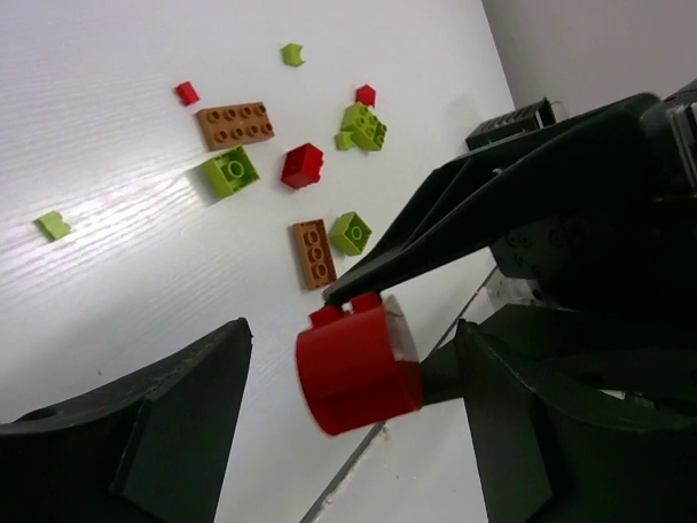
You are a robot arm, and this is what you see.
Prompt: If the wrist camera were remounted upside down, on which side of the gripper would the square yellow-green brick at (x=52, y=224) show up in its photos, right or left?
Response: right

Prompt: Suppose the picture is shown in a mirror. Does the square yellow-green brick at (x=52, y=224) then appear on the right?
Response: yes

Prompt: From the camera's view, which side of the large red lego at (x=302, y=169), right or left, is nearer to the gripper?
Response: right

